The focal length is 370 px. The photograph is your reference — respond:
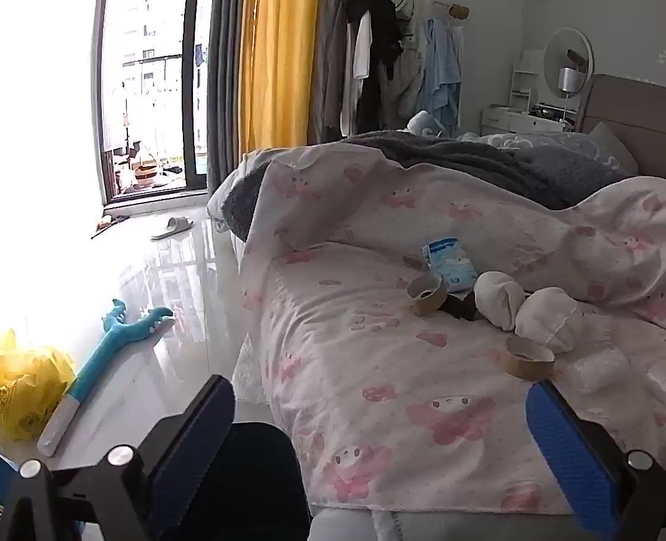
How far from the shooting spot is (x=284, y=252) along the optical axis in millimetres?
547

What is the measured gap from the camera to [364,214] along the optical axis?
0.545 meters

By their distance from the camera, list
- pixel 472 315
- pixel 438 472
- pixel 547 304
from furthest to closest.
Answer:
pixel 472 315 > pixel 547 304 > pixel 438 472

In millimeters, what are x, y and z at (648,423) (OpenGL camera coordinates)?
(275, -138, -212)

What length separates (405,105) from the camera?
2.145 m

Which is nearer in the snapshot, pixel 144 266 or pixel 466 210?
pixel 466 210

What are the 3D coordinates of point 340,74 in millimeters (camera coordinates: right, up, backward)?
(15, 1072, -1803)

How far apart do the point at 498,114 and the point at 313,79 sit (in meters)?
1.354

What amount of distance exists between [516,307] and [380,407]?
18.4cm

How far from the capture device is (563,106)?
1975mm

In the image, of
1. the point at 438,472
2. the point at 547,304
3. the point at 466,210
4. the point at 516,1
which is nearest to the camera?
the point at 438,472

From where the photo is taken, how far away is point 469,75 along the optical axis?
2224 millimetres

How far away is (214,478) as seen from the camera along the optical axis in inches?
18.54

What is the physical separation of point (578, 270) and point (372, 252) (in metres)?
0.301

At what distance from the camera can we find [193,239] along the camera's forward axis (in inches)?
68.05

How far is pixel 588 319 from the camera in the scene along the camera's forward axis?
0.374 meters

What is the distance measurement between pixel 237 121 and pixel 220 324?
124.1 cm

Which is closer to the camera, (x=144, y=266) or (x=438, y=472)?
(x=438, y=472)

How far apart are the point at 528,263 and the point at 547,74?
8.220ft

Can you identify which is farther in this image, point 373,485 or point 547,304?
point 547,304

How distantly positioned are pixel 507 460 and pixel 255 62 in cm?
209.6

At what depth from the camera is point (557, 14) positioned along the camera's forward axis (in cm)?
180.6

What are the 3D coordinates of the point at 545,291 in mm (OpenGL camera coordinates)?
(220, -21, -335)
